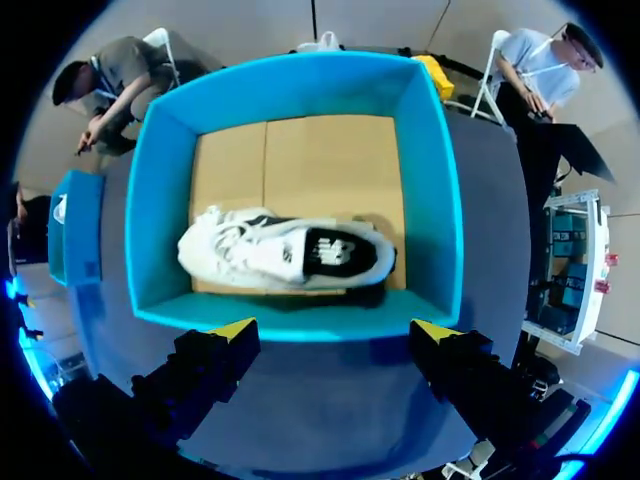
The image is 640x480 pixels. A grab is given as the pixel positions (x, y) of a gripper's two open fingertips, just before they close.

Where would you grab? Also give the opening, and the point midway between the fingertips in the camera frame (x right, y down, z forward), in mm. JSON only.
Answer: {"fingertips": [[277, 211], [280, 292]], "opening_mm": 89, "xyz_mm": [-61, 6, 222]}

